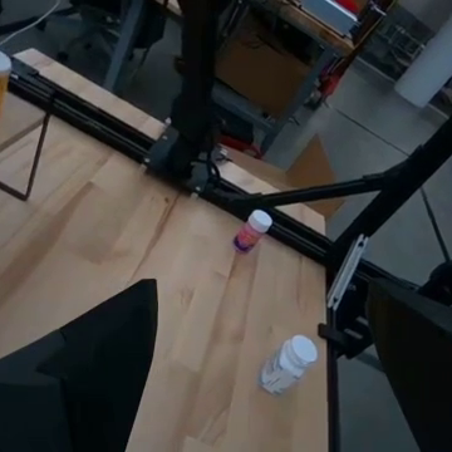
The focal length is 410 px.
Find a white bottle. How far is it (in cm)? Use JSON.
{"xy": [285, 365], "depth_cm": 52.5}
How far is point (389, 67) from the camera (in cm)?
587.2
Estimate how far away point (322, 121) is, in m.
4.18
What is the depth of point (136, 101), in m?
2.75
